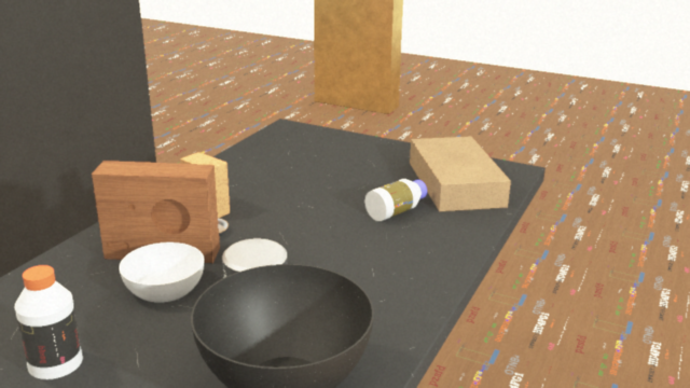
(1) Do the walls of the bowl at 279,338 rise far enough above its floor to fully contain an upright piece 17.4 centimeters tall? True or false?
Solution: false
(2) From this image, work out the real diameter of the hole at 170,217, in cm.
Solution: approx. 5.3 centimeters
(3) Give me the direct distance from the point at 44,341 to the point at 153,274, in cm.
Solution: approx. 22.2 centimeters
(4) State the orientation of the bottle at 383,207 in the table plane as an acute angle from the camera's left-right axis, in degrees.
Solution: approx. 41°
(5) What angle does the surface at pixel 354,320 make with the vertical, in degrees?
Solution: approx. 23°
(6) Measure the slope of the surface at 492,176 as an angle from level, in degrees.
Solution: approx. 1°
